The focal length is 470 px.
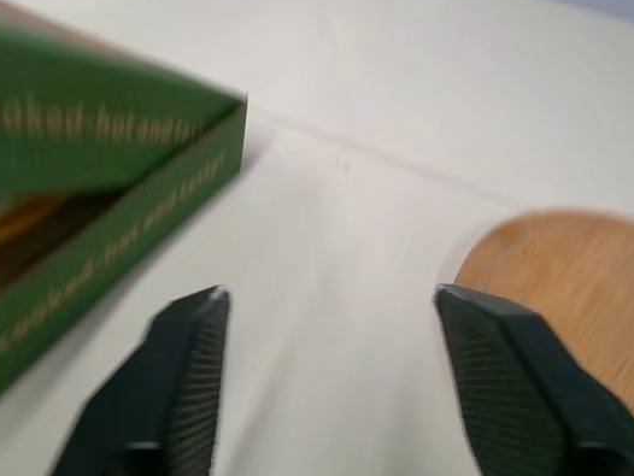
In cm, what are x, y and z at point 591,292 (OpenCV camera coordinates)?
(13.1, 2.6, 22.9)

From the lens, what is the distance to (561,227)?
0.828ft

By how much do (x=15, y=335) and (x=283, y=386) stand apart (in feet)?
0.310

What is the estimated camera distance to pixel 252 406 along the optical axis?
16.9 centimetres

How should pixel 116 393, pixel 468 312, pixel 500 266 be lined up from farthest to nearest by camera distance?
pixel 500 266
pixel 468 312
pixel 116 393

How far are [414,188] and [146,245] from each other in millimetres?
147

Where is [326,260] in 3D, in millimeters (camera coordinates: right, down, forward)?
(4, 11, 222)

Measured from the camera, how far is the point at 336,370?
18.5cm

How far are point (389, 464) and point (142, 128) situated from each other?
145 millimetres

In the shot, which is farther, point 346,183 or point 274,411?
point 346,183

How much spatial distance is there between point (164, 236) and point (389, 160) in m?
0.137

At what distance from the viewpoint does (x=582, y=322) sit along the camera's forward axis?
0.216 metres

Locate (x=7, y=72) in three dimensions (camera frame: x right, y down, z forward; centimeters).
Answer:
(-7.5, -4.0, 11.3)

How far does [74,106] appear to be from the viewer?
0.135 m

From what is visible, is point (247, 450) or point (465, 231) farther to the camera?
point (465, 231)

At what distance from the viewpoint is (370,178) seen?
0.877ft

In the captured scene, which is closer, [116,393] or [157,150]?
[116,393]

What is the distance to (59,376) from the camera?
0.167 meters

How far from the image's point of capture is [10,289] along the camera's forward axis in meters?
0.142

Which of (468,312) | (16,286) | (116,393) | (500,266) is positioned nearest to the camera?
(116,393)

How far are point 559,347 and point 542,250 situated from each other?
18.7 cm

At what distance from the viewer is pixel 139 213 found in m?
0.187

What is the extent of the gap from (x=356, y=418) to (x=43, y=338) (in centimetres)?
11.8
